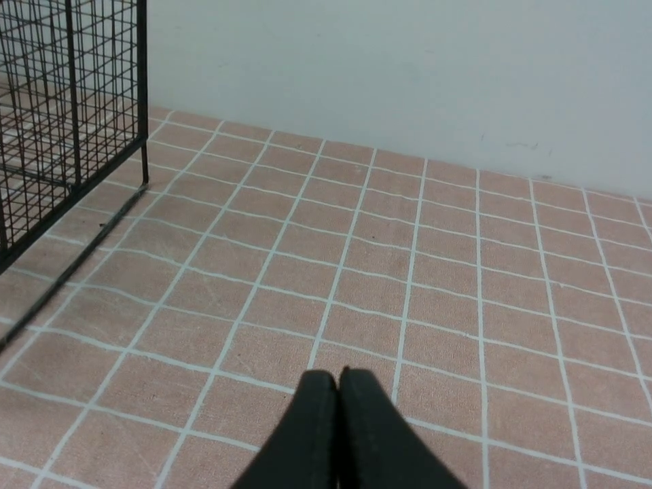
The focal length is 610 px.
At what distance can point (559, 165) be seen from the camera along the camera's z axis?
2.226ft

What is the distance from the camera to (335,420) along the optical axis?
0.10m

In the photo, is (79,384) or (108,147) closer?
(79,384)

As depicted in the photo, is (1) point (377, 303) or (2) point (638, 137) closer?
(1) point (377, 303)

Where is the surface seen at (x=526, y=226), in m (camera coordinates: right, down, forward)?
(0.193, -0.017, 0.600)

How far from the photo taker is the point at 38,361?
0.37 meters

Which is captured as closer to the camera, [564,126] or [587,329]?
[587,329]

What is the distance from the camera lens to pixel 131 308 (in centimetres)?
42.2

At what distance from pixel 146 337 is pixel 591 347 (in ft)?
1.05

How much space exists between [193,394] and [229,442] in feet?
0.14

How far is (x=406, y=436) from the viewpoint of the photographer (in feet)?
0.29

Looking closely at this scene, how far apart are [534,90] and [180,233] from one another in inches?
15.23

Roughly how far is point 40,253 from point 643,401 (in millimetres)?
440

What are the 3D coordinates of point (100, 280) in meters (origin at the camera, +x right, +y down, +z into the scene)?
(-0.162, 0.026, 0.442)

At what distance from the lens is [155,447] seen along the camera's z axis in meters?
0.33

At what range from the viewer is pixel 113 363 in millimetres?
378

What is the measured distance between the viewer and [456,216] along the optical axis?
597 mm

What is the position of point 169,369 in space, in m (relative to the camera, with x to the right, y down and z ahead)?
(-0.097, 0.078, 0.381)

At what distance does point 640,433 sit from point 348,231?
271mm

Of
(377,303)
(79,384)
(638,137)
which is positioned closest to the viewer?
(79,384)

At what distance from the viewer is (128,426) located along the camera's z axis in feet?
1.12

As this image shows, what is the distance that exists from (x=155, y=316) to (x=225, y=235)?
114 mm

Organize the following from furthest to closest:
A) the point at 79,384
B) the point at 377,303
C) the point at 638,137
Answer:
the point at 638,137
the point at 377,303
the point at 79,384
